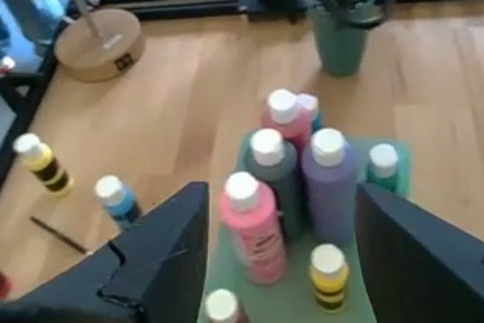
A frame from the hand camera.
Query: From which side of the photo should a sideways-moving cover start so that the green cup at column 342, row 41 stays visible longer than the pink bottle at column 248, row 211, left or right?
Result: Left.
Query: If one sentence says the green cup at column 342, row 41 is not left of centre and another says the green cup at column 342, row 41 is not right of centre, which sentence is wrong, the first or the second?
Result: The second.
Query: From the camera's view, does putting your hand on the left side of the pink bottle at column 248, row 211 and pushing move the pink bottle at column 248, row 211 toward the purple bottle at column 331, row 173?
Result: Yes.
Query: Suppose the lens is sharp at the distance of the purple bottle at column 331, row 173. Is the green cup at column 342, row 41 blurry from being in front of the focus or behind the focus?
Result: Behind the focus.
Query: Reading the photo row by row from the bottom, which of the green cup at column 342, row 41 or the purple bottle at column 331, row 173 would you reach first?
Result: The purple bottle.
